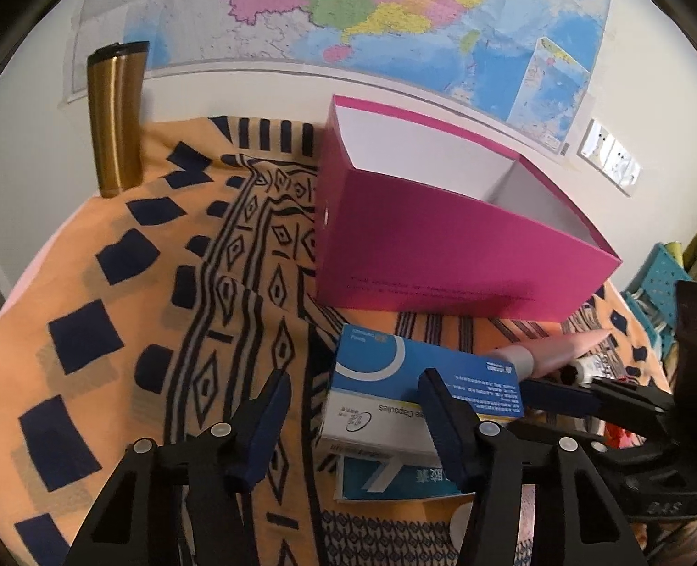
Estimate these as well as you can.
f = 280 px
### the depth at the surface at (x=291, y=177)?
Options: 33 centimeters | 17 centimeters
33 centimeters

### what depth is the surface at (x=381, y=441) at
Options: 10 centimeters | 5 centimeters
10 centimeters

### Range to the surface at (x=161, y=124)?
Options: 45 centimeters | 30 centimeters | 20 centimeters
30 centimeters

